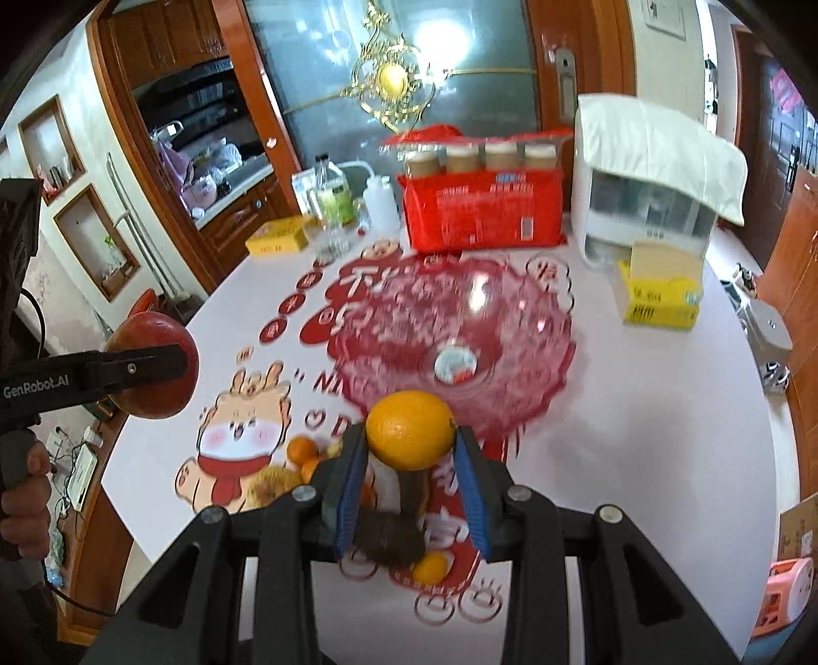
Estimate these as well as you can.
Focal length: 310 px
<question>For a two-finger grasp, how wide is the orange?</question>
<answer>From the image, the width of the orange is estimated at 3.3 centimeters.</answer>
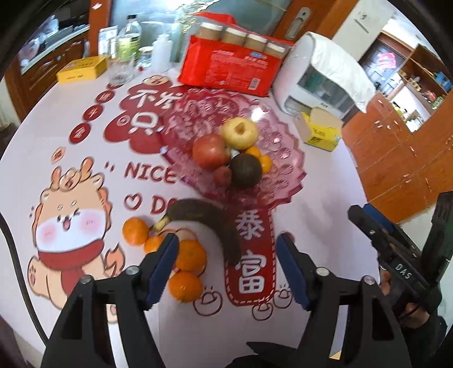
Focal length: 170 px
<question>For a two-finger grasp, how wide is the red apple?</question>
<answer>From the image, the width of the red apple is estimated at 5.8 centimeters.</answer>
